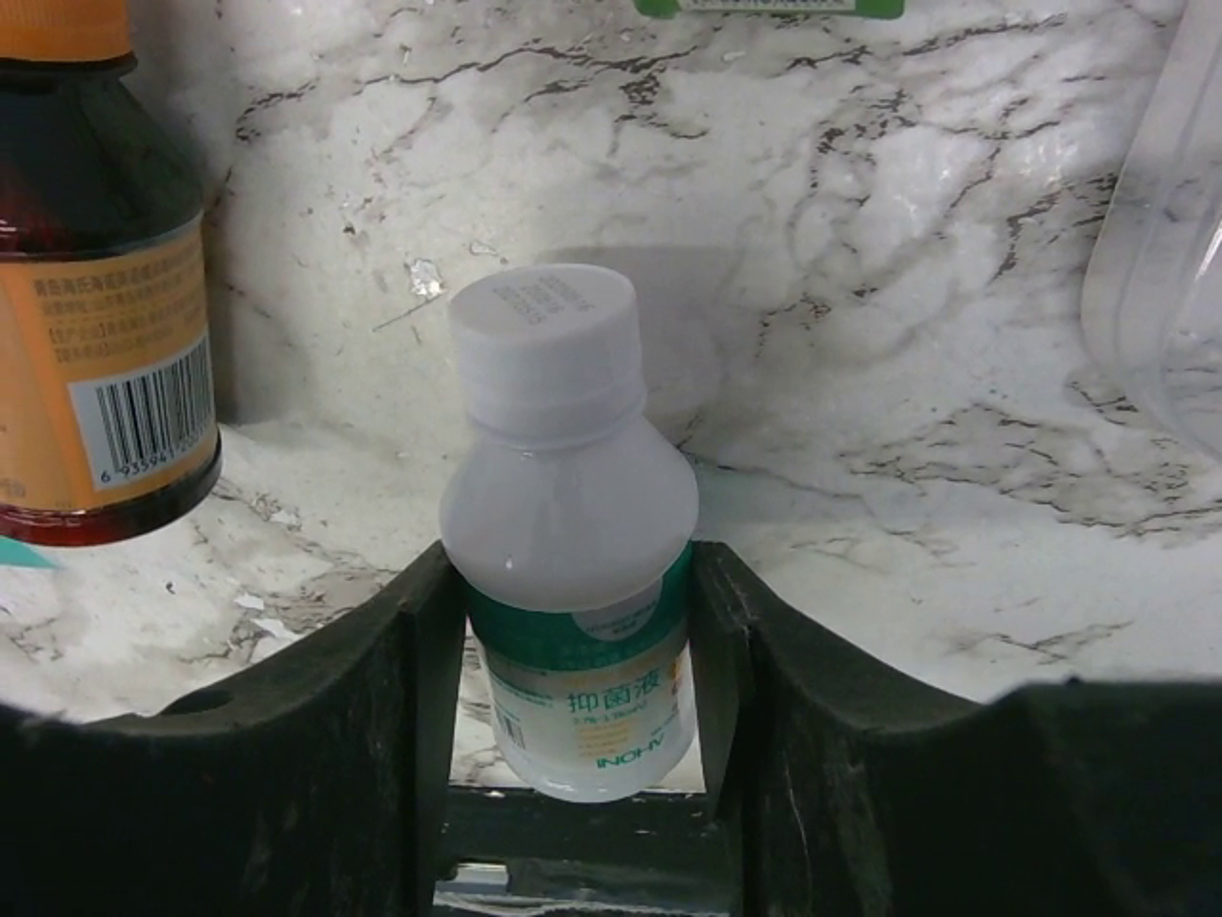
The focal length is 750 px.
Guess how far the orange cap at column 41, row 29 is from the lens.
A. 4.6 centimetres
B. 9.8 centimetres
B.
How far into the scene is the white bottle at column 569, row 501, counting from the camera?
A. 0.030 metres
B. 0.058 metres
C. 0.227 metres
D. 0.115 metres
D.
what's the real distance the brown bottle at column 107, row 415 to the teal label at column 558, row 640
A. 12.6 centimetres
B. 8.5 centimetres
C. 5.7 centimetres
B.
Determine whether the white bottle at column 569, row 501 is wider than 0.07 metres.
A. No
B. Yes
A.
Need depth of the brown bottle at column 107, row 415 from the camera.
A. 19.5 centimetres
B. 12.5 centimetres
B.
